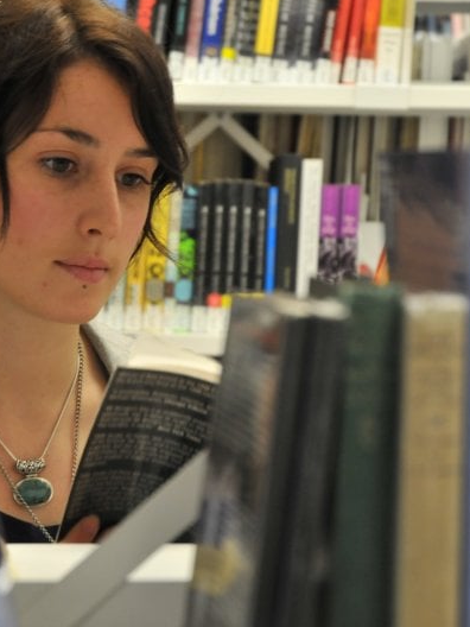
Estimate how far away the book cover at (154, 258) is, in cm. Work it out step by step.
Edges: (159, 200), (152, 332)
Physical size ≈ 28.3 cm
Size in pixels = √((159 - 152)² + (332 - 200)²) = 132 px
Focal length ≈ 1210 px
Depth = focal length · physical size / size in pixels = 1210 · 28.3 / 132 = 259.4 cm
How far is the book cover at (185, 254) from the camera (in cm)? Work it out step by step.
Edges: (192, 185), (182, 306)
Physical size ≈ 26.4 cm
Size in pixels = √((192 - 182)² + (306 - 185)²) = 121 px
Depth = focal length · physical size / size in pixels = 1210 · 26.4 / 121 = 264.0 cm
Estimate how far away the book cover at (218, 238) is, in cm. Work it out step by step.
Edges: (219, 181), (214, 293)
Physical size ≈ 24.5 cm
Size in pixels = √((219 - 214)² + (293 - 181)²) = 112 px
Depth = focal length · physical size / size in pixels = 1210 · 24.5 / 112 = 264.7 cm
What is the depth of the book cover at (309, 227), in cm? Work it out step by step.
Edges: (312, 158), (304, 296)
Physical size ≈ 30.5 cm
Size in pixels = √((312 - 304)² + (296 - 158)²) = 138 px
Depth = focal length · physical size / size in pixels = 1210 · 30.5 / 138 = 267.4 cm
